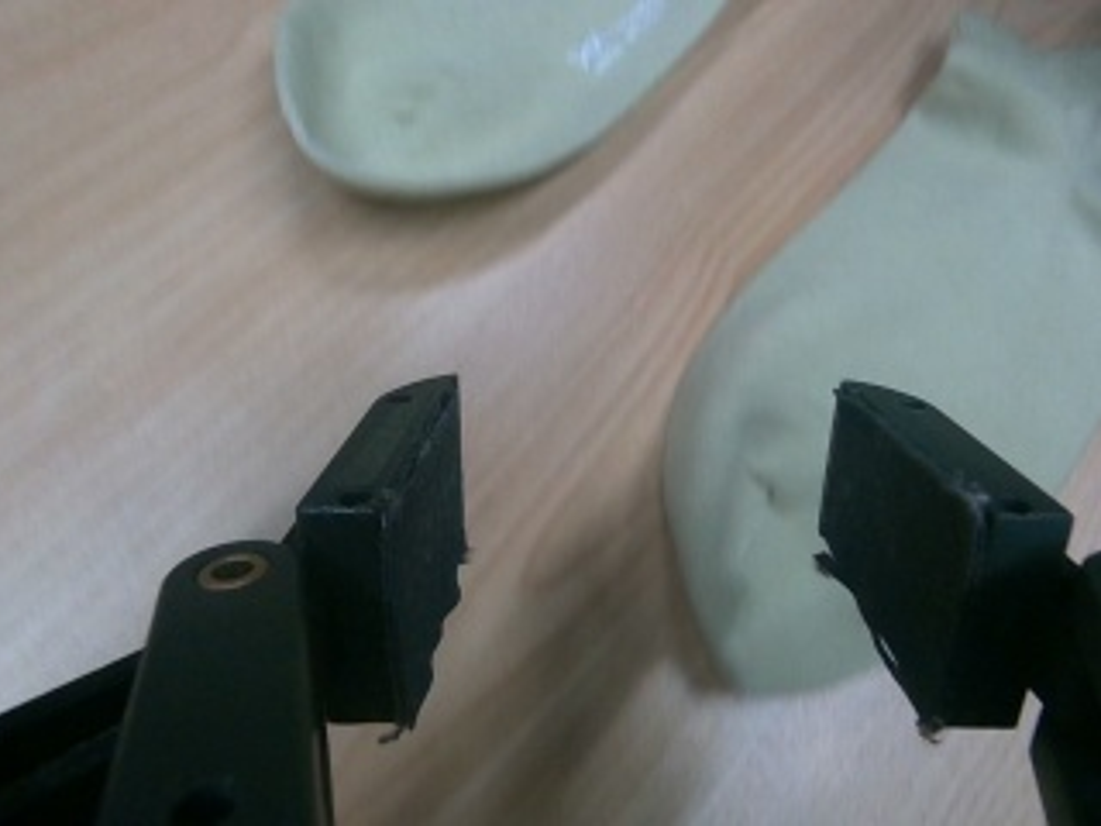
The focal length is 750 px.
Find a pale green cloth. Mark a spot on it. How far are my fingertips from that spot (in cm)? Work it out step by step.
Where the fingertips would meet: at (641, 463), depth ≈ 11.4 cm
Pale green cloth: at (1051, 218), depth ≈ 17.3 cm
Ahead = object depth - fingertip depth = 17.3 - 11.4 = 5.9 cm
Right of the fingertips ≈ 10.0 cm
Down from the fingertips ≈ -5.3 cm
Total distance = √(ahead² + right² + down²) = √(5.9² + 10.0² + (-5.3)²) = 12.8 cm
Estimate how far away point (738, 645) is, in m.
0.129
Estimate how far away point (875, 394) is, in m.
0.096
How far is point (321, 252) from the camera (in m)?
0.151
